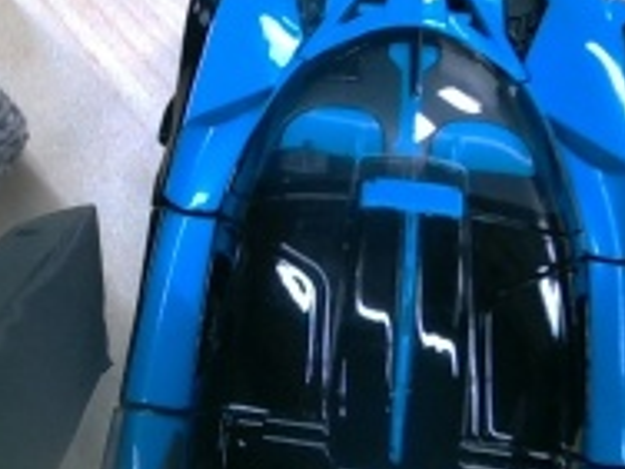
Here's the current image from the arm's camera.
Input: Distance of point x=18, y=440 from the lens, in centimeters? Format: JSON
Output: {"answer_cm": 7.0}
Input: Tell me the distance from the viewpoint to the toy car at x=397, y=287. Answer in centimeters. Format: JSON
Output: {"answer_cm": 7.3}
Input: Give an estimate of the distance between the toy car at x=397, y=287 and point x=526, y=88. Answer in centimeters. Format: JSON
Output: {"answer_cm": 3.2}
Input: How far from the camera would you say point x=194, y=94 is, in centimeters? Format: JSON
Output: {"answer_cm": 8.6}
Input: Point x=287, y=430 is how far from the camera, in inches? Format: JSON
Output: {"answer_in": 2.8}
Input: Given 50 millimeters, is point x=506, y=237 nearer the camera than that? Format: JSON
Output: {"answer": false}
